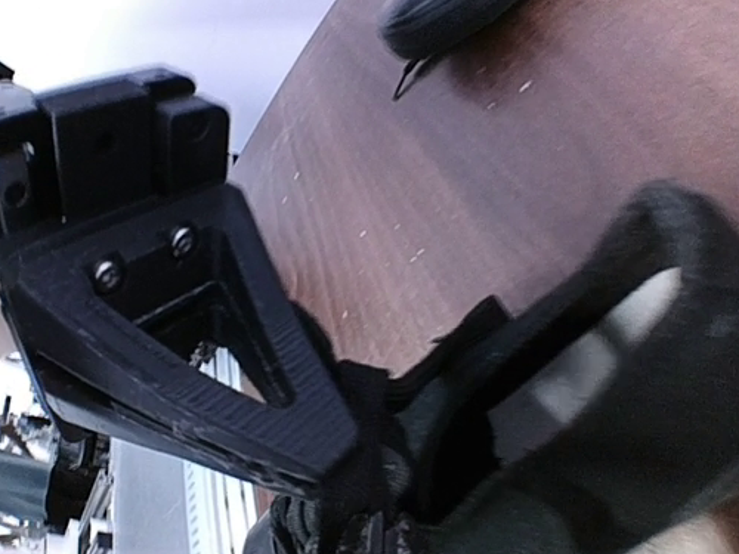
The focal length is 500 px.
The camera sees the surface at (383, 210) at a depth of 282 millimeters.
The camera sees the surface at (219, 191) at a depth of 125 millimeters.
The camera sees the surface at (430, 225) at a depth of 242 millimeters.
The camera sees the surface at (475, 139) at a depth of 233 millimeters.
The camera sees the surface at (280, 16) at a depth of 529 millimeters.
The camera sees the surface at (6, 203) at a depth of 93 millimeters.
